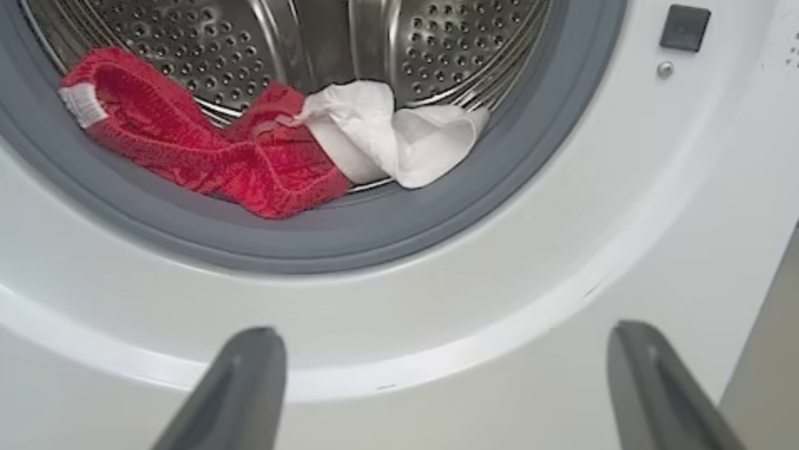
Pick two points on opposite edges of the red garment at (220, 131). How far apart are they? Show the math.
Physical span ~ 16.2 cm
Opposite edges: (68, 76), (344, 176)
Span in the image = sqrt((344 - 68)**2 + (176 - 76)**2) = 294 px
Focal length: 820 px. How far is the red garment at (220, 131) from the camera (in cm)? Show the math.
Distance from the camera = focal length * physical span / span in the image = 820 * 16.2 / 294 = 45.2 cm
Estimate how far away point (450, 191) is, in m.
0.449
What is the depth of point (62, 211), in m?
0.431
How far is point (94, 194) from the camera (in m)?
0.430
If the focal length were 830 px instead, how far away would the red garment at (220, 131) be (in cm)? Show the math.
Distance from the camera = focal length * physical span / span in the image = 830 * 16.2 / 294 = 45.7 cm
